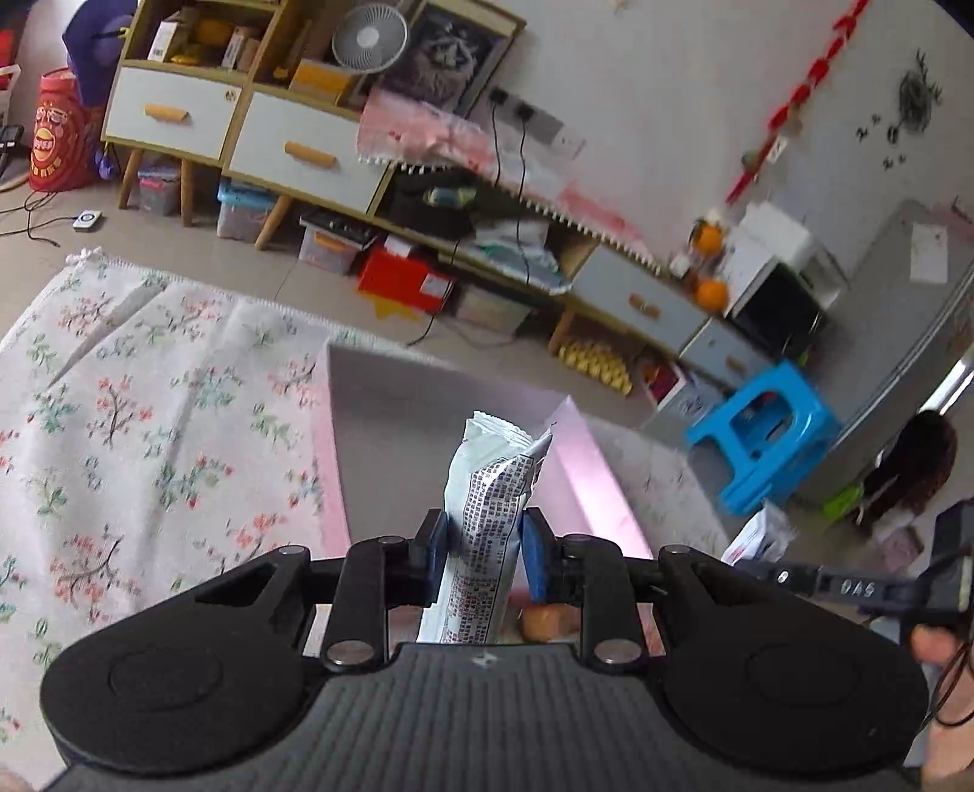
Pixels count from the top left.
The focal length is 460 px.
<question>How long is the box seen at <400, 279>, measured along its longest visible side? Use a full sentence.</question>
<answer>A ruler laid along the box seen at <400, 279> would read about 0.9 feet.</answer>
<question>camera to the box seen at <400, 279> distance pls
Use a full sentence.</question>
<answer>The distance from the camera to the box seen at <400, 279> comes out to 4.3 feet.</answer>
